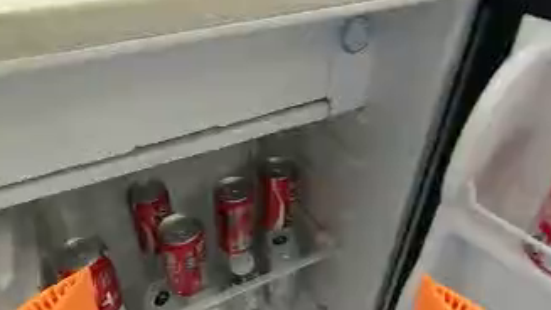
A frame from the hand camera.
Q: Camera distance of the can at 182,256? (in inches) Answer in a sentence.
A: Measured from the camera, the can at 182,256 is 19.4 in away.
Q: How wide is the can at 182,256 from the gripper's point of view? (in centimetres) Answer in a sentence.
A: The width across the can at 182,256 works out to 5.5 cm.
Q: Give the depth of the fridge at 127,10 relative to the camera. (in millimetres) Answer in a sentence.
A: Along the camera's viewing axis, the fridge at 127,10 is 203 mm out.
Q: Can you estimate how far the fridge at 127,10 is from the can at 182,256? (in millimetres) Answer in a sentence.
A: Between the can at 182,256 and the fridge at 127,10, the distance is 337 mm.
